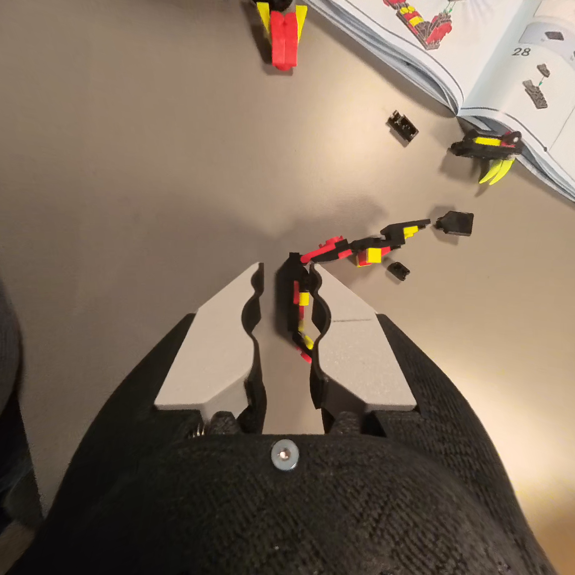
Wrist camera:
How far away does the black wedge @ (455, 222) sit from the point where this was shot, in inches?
Around 6.5 inches.
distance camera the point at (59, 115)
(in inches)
Roughly 5.6 inches.
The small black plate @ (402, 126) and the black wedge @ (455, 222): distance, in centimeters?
Just about 7.5 centimeters.
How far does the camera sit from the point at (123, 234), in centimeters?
Maybe 14.8 centimeters.
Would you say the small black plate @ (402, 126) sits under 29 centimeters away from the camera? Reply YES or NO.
YES.
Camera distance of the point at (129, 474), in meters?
It's roughly 0.048 meters from the lens.
